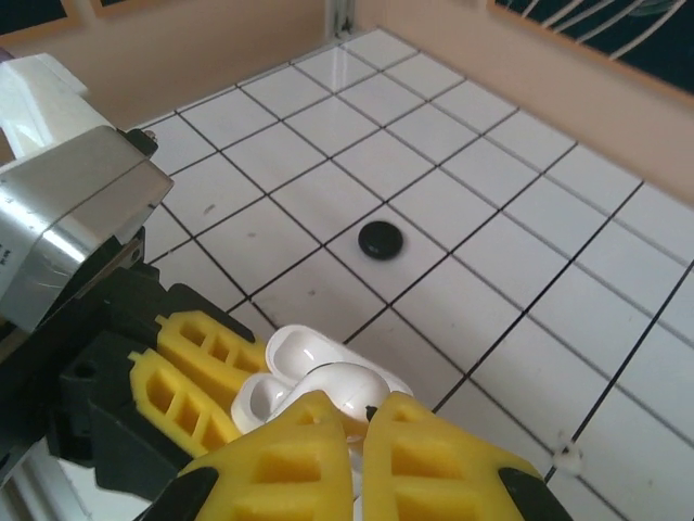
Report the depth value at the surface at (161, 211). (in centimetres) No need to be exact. 48 cm
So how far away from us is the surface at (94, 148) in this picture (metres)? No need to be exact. 0.10 m
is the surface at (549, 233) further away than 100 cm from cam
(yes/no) No
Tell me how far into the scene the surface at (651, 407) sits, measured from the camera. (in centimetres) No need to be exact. 39 cm
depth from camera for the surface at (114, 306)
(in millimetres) 145 mm
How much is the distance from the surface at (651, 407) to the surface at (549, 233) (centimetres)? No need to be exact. 21 cm
